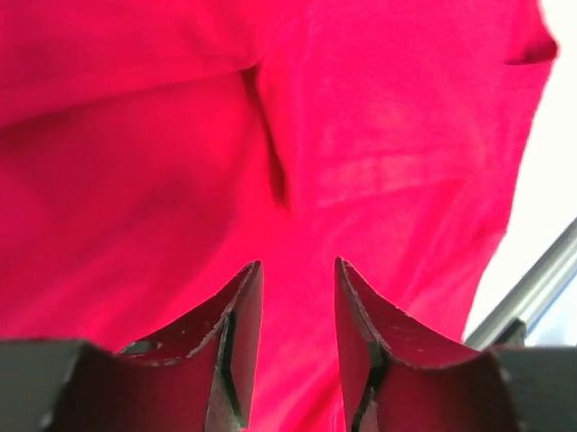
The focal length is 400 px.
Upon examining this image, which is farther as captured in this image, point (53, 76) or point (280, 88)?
point (280, 88)

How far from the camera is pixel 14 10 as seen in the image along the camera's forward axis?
0.102 metres

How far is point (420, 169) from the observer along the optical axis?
0.224 metres

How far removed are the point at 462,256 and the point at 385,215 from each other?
0.353 feet

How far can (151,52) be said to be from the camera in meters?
0.123

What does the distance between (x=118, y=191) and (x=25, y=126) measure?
31 mm

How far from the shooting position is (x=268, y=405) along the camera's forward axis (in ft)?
0.688

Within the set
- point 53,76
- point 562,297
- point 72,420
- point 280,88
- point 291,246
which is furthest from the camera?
point 562,297

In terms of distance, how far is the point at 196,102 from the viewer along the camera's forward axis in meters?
0.137

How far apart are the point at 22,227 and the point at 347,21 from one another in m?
0.140

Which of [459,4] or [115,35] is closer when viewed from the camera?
[115,35]

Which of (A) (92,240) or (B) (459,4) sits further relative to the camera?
(B) (459,4)

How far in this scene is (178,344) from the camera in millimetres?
76

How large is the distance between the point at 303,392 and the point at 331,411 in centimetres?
3.1

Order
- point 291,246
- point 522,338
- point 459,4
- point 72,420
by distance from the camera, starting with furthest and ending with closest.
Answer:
point 522,338
point 459,4
point 291,246
point 72,420

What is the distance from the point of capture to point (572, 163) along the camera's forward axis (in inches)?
15.12

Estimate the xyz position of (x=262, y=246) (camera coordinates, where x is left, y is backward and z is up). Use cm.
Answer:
(1.1, -17.7, -1.3)

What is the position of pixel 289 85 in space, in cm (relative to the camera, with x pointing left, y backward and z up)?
(0.0, -15.6, 5.1)

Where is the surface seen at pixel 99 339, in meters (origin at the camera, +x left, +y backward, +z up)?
(0.068, -0.144, -0.045)

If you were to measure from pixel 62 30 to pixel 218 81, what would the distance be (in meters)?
0.048

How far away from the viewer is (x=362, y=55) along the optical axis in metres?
0.177

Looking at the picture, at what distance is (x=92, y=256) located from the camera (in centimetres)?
13.3

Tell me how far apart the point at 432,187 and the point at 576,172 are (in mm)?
262
